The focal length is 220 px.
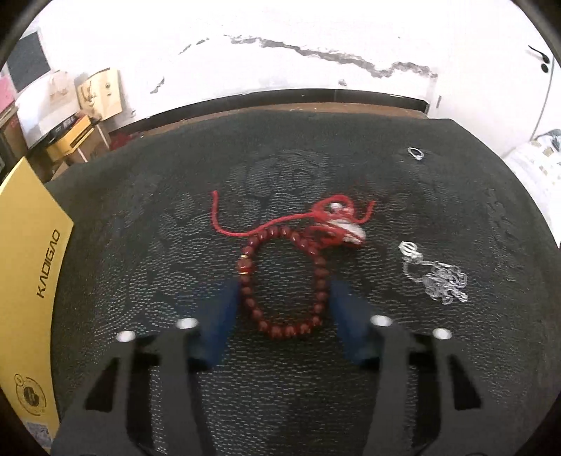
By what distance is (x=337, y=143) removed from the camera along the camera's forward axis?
0.693ft

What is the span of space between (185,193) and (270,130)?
122 millimetres

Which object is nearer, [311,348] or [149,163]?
[311,348]

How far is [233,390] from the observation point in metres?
0.090

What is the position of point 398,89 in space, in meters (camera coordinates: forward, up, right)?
(1.185, 1.026, 0.873)

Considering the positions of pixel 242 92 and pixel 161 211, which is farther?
pixel 242 92

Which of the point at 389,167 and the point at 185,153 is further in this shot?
the point at 185,153

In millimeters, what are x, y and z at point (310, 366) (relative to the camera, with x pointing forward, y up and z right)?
(98, -75, 16)

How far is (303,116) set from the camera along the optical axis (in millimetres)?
252

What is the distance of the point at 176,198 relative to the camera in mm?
174

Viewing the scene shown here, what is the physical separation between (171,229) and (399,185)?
200 mm

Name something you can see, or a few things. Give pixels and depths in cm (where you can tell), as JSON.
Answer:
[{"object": "black patterned cloth", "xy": [281, 386], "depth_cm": 9.2}, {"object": "pale pendant", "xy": [333, 221], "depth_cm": 13.3}, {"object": "silver chain", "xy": [435, 277]}, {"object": "small silver ring", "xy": [416, 153]}, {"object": "dark red bead bracelet", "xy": [317, 267]}, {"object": "yellow box", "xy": [28, 281]}]

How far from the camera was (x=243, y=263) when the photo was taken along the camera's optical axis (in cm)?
13.3

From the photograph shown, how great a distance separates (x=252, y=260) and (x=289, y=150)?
0.122 metres

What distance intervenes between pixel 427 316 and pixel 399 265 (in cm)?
4.1

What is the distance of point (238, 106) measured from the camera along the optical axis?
4.121 ft

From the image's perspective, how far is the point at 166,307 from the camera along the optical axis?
11.9 cm

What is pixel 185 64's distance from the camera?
945mm
